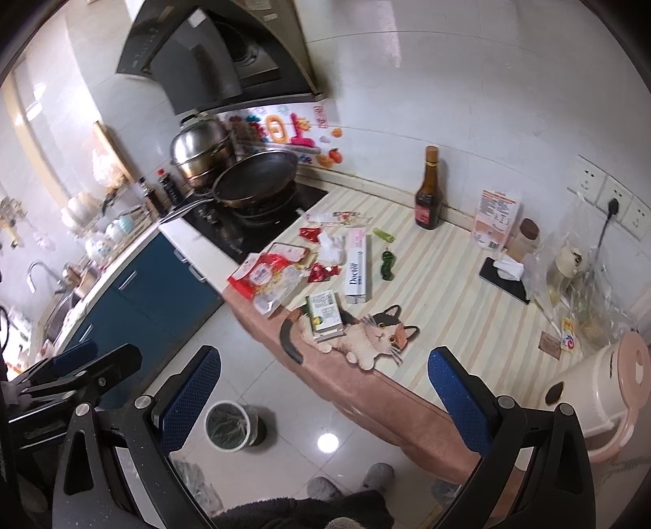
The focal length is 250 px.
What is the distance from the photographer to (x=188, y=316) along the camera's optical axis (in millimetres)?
1400

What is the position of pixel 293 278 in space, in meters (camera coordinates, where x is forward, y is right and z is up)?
(0.634, -0.077, -0.003)

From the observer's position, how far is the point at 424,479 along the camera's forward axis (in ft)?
2.601

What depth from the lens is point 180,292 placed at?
1.283 m

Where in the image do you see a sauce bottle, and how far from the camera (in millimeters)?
(429,191), 579 millimeters

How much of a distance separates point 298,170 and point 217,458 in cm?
148.6

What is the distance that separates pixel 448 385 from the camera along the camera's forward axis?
0.282 ft

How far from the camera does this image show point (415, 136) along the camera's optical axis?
53.8cm

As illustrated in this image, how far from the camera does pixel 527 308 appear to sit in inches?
17.58

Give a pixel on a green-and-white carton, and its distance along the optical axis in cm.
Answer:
(325, 315), 53.4 cm

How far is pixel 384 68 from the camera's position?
0.432 m

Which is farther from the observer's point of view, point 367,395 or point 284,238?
point 284,238

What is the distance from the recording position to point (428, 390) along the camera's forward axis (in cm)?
41.3

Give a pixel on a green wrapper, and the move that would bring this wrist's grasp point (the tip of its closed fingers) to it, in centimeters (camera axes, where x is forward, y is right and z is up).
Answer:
[388, 265], offset (47.3, 15.8, 6.6)

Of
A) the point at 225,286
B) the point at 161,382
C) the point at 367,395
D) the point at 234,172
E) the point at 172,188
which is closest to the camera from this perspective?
the point at 367,395

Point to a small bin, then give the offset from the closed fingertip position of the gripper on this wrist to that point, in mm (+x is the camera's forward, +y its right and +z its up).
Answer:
(228,425), offset (873, -465, -681)

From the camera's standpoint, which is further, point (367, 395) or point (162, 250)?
point (162, 250)

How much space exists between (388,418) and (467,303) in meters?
0.304

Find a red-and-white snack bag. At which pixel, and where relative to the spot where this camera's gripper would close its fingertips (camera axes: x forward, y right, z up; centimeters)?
(266,276), offset (52.6, -15.2, 3.8)

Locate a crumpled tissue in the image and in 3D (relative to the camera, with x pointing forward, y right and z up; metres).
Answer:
(330, 248), at (0.661, 0.018, 0.076)

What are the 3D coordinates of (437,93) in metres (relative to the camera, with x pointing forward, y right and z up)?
(0.405, 0.254, 0.410)

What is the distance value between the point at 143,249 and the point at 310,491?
4.616 feet

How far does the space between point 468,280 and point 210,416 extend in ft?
3.748
